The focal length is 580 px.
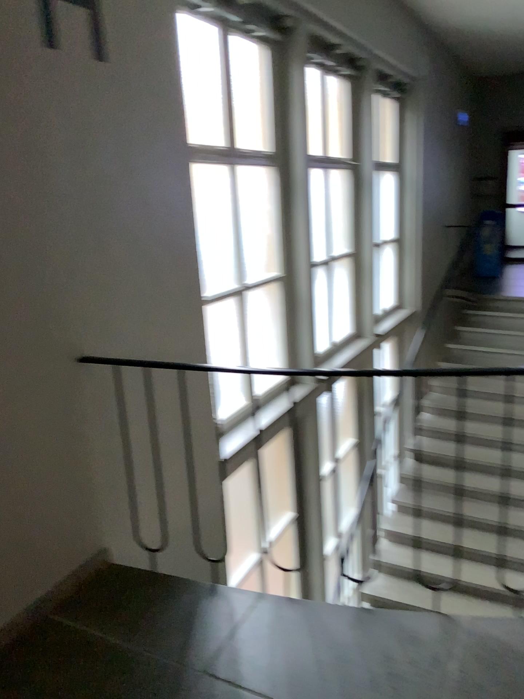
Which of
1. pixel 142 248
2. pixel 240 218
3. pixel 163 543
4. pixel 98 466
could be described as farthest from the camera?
pixel 240 218

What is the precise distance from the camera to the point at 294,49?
168 inches

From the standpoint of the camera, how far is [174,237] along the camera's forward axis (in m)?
2.86

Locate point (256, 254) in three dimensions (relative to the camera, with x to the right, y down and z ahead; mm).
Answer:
(-31, -636, 4184)

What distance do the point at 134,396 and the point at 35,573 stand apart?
0.82 m

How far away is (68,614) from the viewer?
7.08ft

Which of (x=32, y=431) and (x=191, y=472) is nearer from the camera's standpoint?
(x=32, y=431)

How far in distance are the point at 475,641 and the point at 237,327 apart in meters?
2.49

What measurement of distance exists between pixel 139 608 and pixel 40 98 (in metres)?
1.91

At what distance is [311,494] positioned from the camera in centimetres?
491

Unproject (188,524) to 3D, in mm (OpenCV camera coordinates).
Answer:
(-389, 978, 3098)

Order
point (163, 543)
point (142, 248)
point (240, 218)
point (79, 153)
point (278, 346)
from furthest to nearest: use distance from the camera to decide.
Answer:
point (278, 346), point (240, 218), point (163, 543), point (142, 248), point (79, 153)

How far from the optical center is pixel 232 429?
12.6ft

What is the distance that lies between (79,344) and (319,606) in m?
1.36

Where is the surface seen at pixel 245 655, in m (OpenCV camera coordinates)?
(-0.05, 1.05, 1.93)

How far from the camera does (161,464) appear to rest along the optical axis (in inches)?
111

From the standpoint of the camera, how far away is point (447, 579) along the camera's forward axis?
2.08m

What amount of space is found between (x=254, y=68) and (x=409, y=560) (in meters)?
3.37

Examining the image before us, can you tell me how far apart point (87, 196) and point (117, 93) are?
1.61ft

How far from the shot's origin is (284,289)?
14.9ft

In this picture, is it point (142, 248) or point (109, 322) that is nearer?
point (109, 322)

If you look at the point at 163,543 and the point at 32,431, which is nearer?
the point at 32,431

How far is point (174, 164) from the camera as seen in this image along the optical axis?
9.27ft
